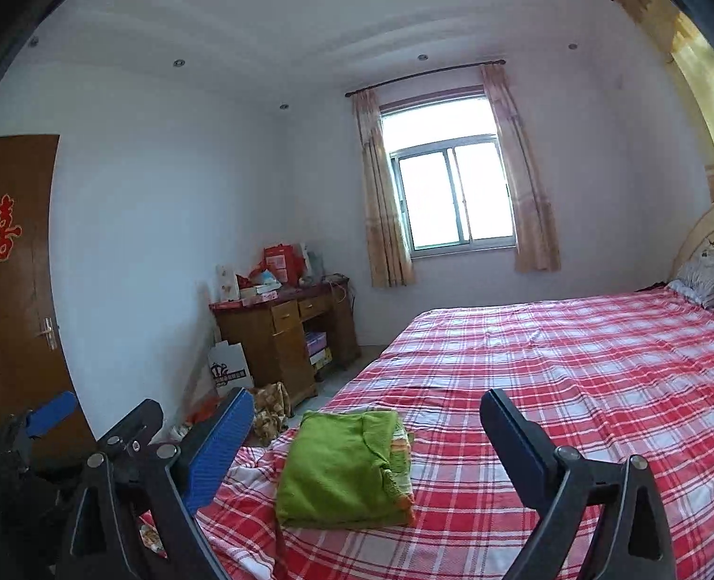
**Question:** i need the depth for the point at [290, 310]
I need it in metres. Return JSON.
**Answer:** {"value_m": 1.885}

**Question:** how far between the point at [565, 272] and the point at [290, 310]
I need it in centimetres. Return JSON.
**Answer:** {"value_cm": 214.7}

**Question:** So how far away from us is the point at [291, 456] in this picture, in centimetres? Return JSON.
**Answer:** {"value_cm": 40.9}

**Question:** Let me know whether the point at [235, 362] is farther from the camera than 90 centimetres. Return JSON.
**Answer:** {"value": true}

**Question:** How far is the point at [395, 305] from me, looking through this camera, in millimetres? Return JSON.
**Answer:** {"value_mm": 2575}

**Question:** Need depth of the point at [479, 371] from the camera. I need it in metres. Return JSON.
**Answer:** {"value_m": 0.724}

